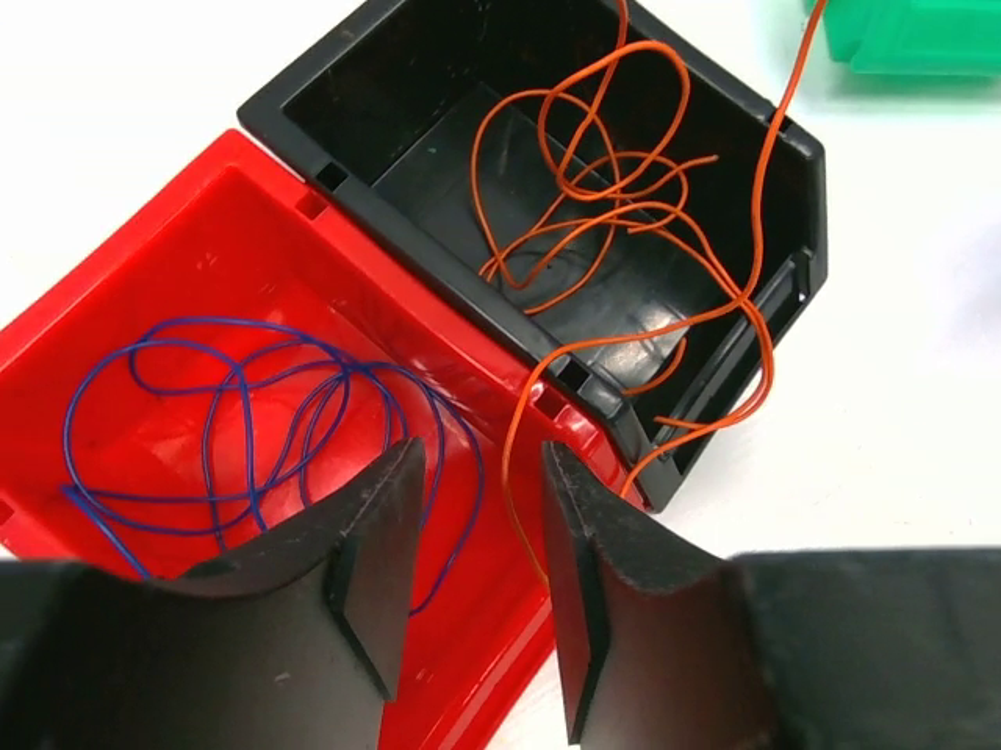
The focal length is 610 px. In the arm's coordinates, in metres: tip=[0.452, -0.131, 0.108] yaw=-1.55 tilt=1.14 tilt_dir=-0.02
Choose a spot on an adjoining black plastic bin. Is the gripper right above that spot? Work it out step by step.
Adjoining black plastic bin: pixel (373, 116)
Going straight down, the gripper lands at: (471, 482)
Error right in the image ≈ -0.037 m
Error up in the image ≈ 0.127 m
Image right, in the arm's axes = (cos(yaw), sin(yaw)) = (cos(-1.55), sin(-1.55)) = (0.021, -1.000)
Image up, in the arm's axes = (-sin(yaw), cos(yaw)) = (1.000, 0.021)
Move = error right · image right + error up · image up = -0.037 · (0.021, -1.000) + 0.127 · (1.000, 0.021) = (0.126, 0.040) m
Goal = tip + move = (0.452, -0.131) + (0.126, 0.040) = (0.578, -0.091) m
Length of the move = √(0.126² + 0.040²) = 0.132 m
Lined up (within 0.02 m)? 0.132 ≥ 0.02, so no
